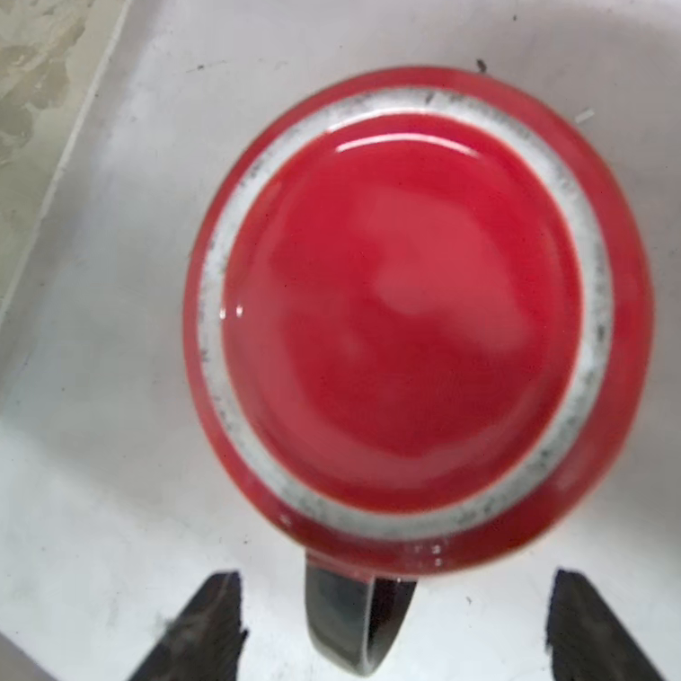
Q: With the gripper opened to 4 centimetres, will the red mug fit between the fingers? Yes or no?
A: no
Q: distance from camera to the red mug? In centimeters, please. Number only.
A: 11.0
